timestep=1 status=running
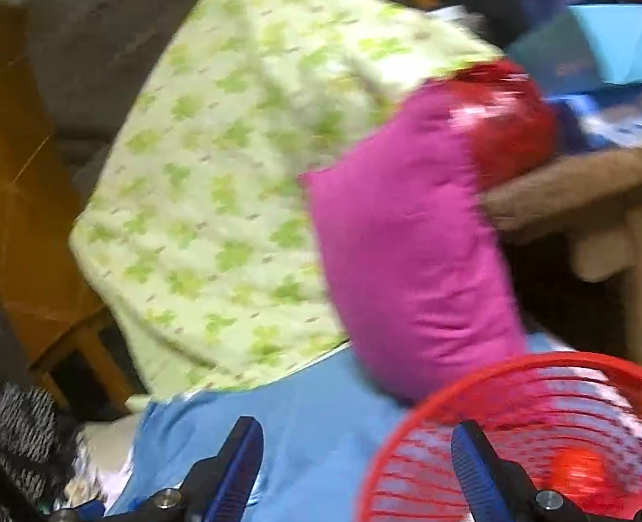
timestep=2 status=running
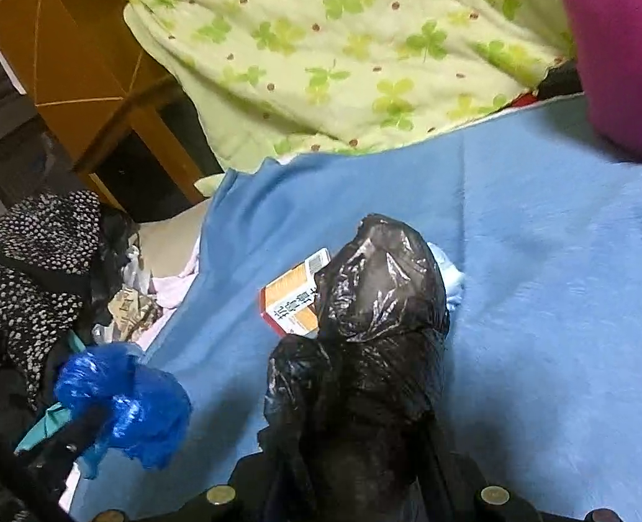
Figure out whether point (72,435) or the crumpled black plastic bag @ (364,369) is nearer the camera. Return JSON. {"answer": "crumpled black plastic bag @ (364,369)"}
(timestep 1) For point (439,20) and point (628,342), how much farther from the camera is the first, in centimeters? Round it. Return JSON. {"answer_cm": 16}
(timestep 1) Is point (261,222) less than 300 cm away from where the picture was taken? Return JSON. {"answer": true}
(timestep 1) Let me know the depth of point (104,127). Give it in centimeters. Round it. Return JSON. {"answer_cm": 357}
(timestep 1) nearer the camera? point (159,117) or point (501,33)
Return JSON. {"answer": "point (501,33)"}
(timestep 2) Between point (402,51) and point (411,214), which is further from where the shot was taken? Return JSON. {"answer": "point (402,51)"}
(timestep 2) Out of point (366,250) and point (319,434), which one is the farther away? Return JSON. {"answer": "point (366,250)"}
